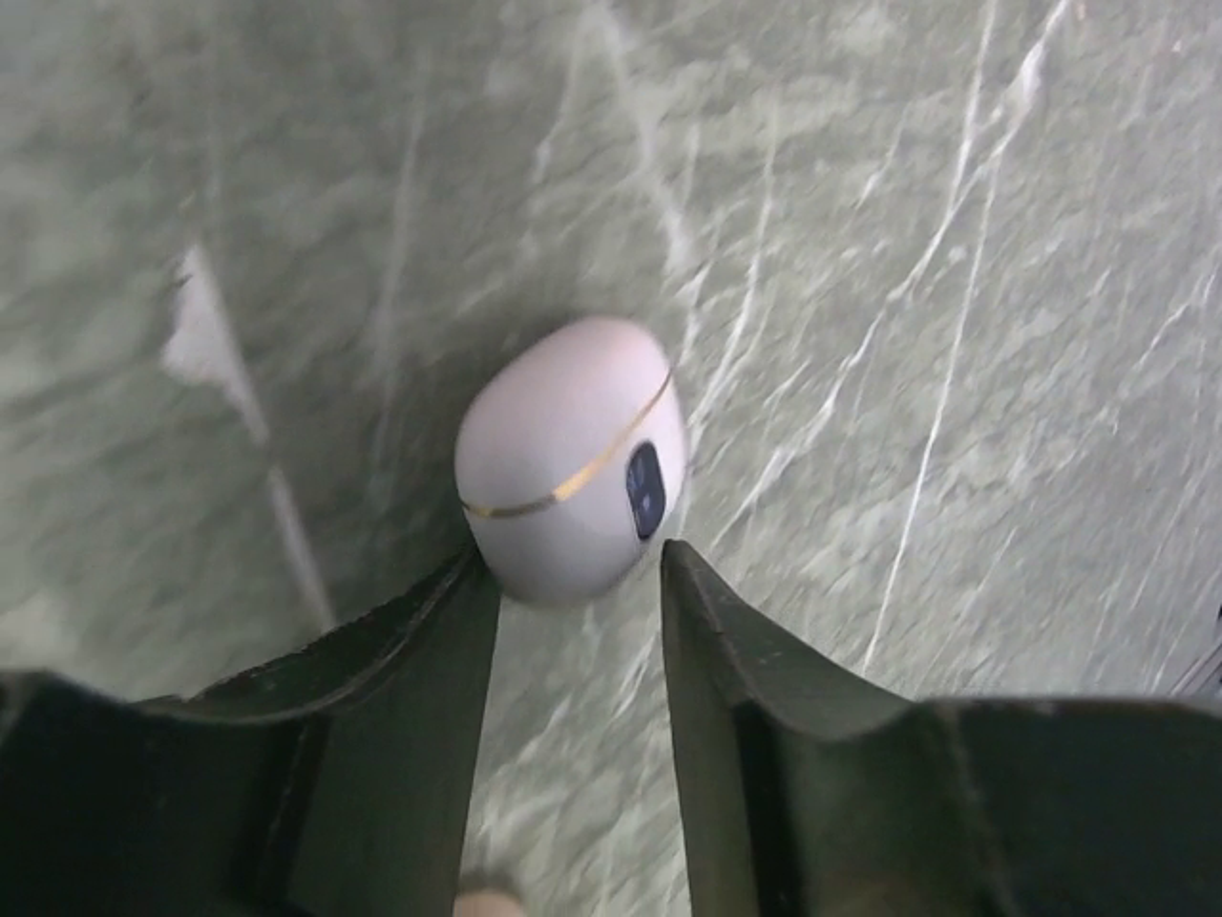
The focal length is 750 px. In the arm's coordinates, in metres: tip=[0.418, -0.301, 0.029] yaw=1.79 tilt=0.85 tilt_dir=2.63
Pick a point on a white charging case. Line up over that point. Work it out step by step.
White charging case: at (569, 453)
Going straight down, the gripper lands at: (578, 552)
Error right in the picture ≈ -0.014 m
Error up in the picture ≈ 0.027 m
Picture right, in the arm's axes = (cos(yaw), sin(yaw)) = (cos(1.79), sin(1.79)) = (-0.217, 0.976)
Picture up, in the arm's axes = (-sin(yaw), cos(yaw)) = (-0.976, -0.217)
Move = error right × picture right + error up × picture up = -0.014 × (-0.217, 0.976) + 0.027 × (-0.976, -0.217) = (-0.023, -0.020) m
Target = tip + move = (0.418, -0.301) + (-0.023, -0.020) = (0.395, -0.321) m
Length of the move = √((-0.023)² + (-0.020)²) = 0.030 m
Lined up before the move (within 0.02 m)? 0.030 ≥ 0.02, so no
